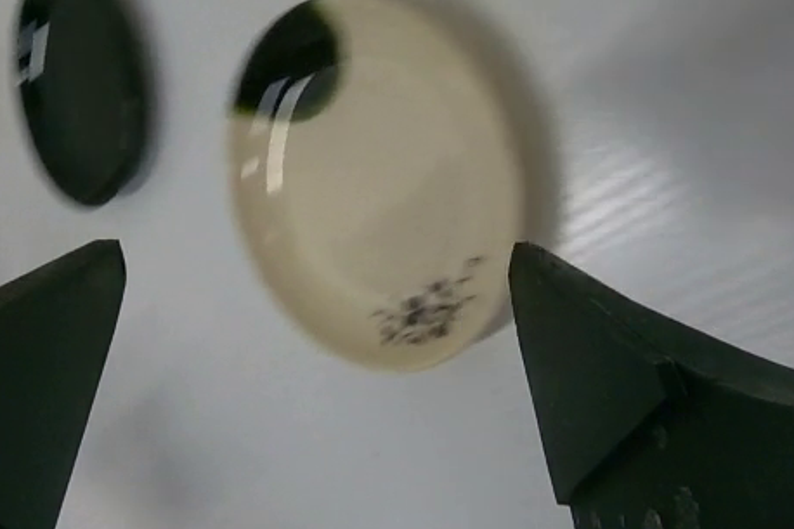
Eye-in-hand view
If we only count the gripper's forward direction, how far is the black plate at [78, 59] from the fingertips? 26.0 centimeters
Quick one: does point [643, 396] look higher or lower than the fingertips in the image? lower
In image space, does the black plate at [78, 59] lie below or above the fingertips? above
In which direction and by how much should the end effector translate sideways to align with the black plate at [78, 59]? left: 16.7 centimeters
